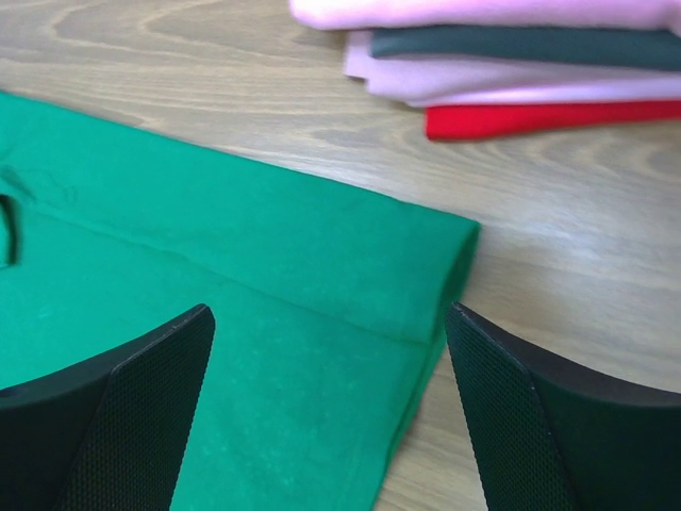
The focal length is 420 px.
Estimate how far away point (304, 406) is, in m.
0.254
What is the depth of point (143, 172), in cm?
30.6
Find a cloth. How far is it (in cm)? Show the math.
Pixel: (421, 80)
Edge pixels: (344, 62), (632, 101)
Size in the image = √((632 - 344)² + (101 - 62)²) = 291 px
True size ≈ 14.6 cm
Distance from the camera = focal length · true size / size in the image = 420 · 14.6 / 291 = 21.1 cm
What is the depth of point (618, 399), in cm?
6.4
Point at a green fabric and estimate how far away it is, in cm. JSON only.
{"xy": [327, 279], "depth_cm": 25.0}
